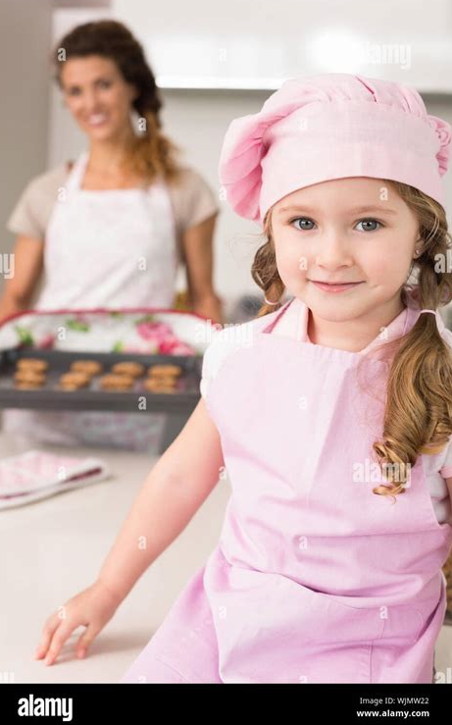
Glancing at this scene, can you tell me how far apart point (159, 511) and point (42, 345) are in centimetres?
73

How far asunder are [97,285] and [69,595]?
87 cm

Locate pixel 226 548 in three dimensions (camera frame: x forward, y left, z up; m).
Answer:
(0.79, 0.00, -0.17)

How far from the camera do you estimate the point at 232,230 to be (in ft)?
8.90

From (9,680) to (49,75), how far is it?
2.27 m

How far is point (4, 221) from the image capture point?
2.49 metres

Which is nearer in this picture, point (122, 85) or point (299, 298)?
point (299, 298)

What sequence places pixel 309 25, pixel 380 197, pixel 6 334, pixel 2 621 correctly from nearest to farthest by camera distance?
1. pixel 380 197
2. pixel 2 621
3. pixel 6 334
4. pixel 309 25

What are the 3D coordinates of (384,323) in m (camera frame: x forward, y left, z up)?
(0.75, -0.14, 0.03)

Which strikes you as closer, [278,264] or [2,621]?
[278,264]

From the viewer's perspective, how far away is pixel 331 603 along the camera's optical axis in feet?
2.32

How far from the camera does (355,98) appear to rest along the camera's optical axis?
68 centimetres

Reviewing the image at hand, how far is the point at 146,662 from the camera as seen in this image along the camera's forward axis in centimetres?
73

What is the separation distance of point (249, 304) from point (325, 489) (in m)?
1.83

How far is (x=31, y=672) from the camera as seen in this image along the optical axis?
2.67 ft

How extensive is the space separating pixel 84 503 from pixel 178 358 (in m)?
0.33

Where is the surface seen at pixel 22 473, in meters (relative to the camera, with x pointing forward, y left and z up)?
(1.25, 0.29, -0.16)

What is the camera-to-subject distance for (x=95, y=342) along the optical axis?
4.91 ft

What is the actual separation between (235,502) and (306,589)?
105 mm

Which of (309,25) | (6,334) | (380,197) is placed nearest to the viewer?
(380,197)

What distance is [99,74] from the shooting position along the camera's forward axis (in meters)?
1.67

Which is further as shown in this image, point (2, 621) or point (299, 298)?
point (2, 621)

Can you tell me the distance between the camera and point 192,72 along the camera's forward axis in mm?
2411
